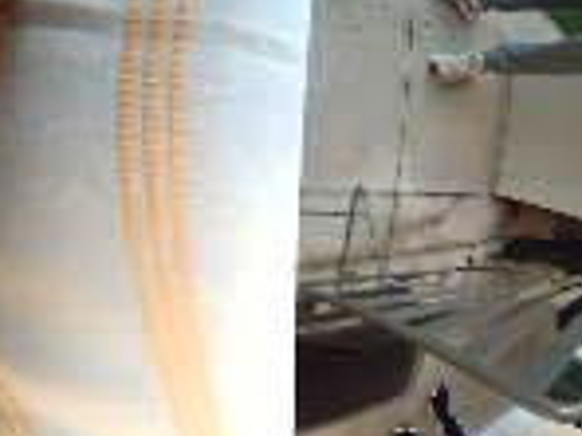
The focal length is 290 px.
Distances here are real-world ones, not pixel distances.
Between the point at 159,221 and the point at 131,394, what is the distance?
5.1 centimetres

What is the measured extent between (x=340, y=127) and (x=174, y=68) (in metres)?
0.880

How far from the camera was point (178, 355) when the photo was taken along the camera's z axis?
0.073 metres

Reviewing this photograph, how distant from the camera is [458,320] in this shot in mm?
214

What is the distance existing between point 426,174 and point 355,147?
13.82 inches

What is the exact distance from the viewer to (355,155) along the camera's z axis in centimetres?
92.7

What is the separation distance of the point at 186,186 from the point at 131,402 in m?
0.064

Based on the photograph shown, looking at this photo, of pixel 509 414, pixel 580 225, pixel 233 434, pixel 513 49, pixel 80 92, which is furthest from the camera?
pixel 509 414

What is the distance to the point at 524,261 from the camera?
3.905 ft

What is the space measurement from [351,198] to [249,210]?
0.914m

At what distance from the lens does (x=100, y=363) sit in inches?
2.55

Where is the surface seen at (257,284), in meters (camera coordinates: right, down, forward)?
(-0.009, 0.018, 0.077)

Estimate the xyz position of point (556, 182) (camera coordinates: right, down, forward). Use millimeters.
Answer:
(1120, -168, 945)

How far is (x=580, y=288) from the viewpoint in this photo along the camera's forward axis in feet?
0.931

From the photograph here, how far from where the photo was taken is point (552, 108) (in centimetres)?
93.3

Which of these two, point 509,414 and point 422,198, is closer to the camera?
point 422,198

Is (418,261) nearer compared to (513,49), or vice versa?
(513,49)

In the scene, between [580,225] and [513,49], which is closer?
[513,49]

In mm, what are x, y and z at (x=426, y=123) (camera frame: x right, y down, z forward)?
(501, -360, 1005)

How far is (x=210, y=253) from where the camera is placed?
70mm

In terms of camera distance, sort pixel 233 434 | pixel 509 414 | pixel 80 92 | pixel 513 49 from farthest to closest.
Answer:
pixel 509 414 > pixel 513 49 > pixel 233 434 > pixel 80 92

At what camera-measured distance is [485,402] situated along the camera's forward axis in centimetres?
206.0
